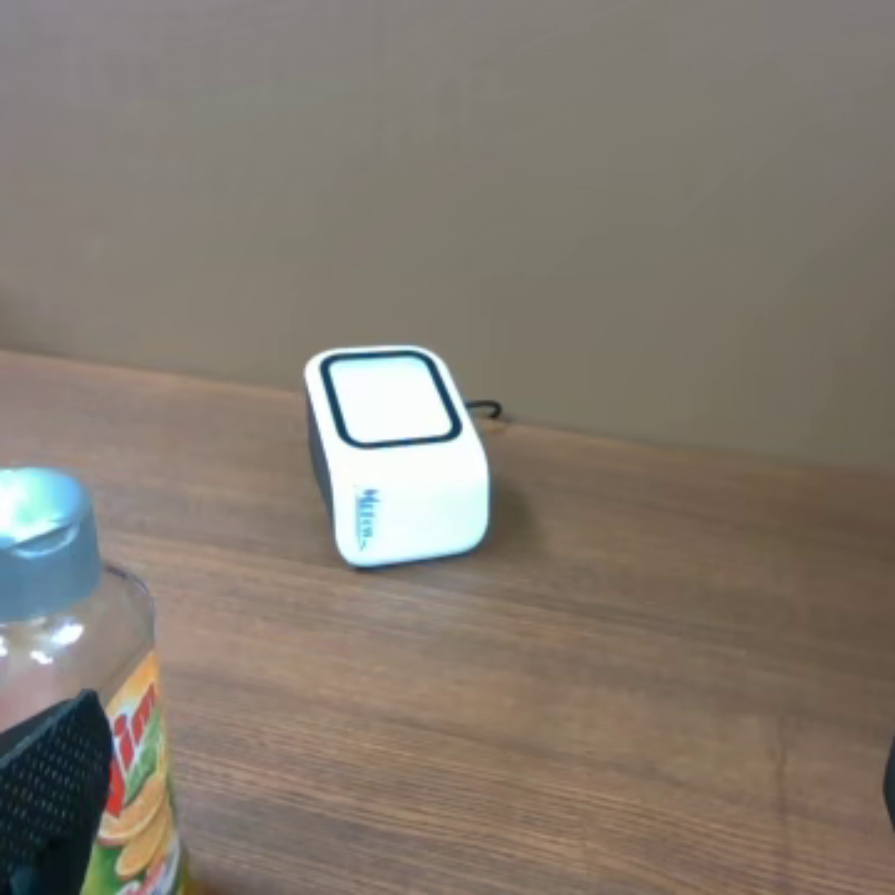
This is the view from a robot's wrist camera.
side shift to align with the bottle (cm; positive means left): +10.5
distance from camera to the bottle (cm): 18.5
